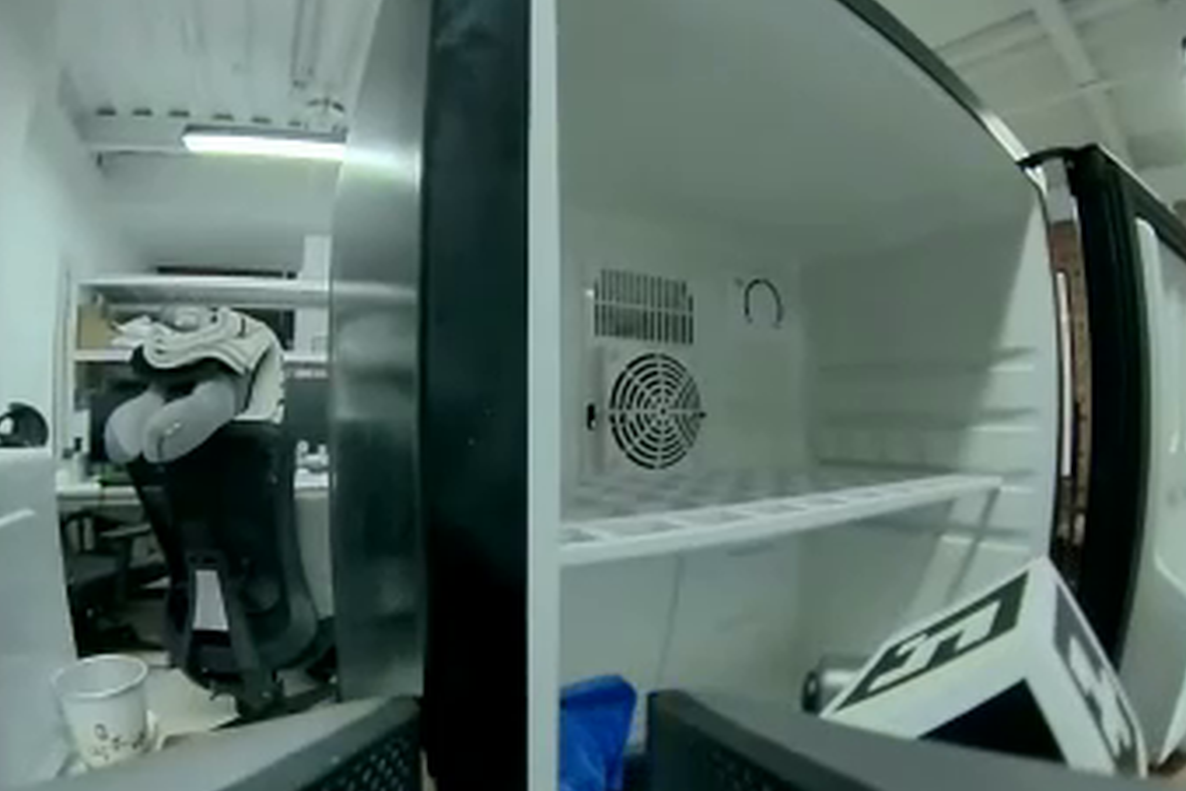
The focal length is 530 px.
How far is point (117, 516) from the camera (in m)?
2.160
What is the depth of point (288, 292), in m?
2.853
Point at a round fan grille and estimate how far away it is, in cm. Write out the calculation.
Location: (655, 407)
Edges: (655, 355), (655, 467)
Size in pixels = 467 - 355 = 112 px
Actual size ~ 7.8 cm
Depth = focal length * actual size / size in pixels = 530 * 7.8 / 112 = 36.9 cm
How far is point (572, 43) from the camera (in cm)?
17.7
